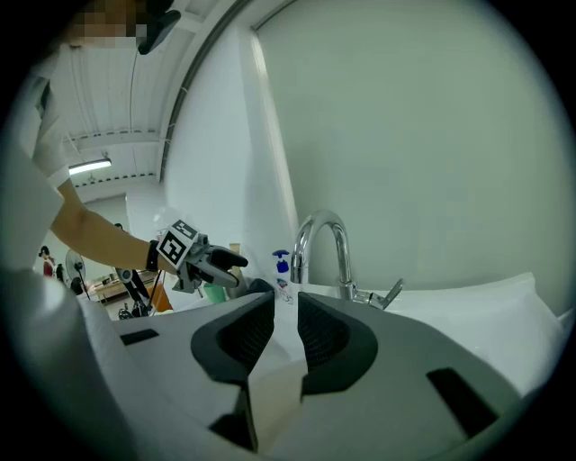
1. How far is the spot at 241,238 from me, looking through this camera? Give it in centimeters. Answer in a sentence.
Along the camera's viewing axis, the spot at 241,238 is 56.1 centimeters out.
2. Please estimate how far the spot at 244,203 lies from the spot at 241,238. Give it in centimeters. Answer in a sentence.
Between the spot at 244,203 and the spot at 241,238, the distance is 15.0 centimeters.
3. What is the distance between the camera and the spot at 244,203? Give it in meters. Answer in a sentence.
The spot at 244,203 lies at roughly 0.503 meters from the camera.
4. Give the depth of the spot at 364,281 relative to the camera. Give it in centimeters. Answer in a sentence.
The spot at 364,281 lies at roughly 41.4 centimeters from the camera.
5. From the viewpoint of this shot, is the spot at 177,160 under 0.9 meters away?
No.
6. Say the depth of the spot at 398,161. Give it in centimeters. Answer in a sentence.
The depth of the spot at 398,161 is 29.7 centimeters.
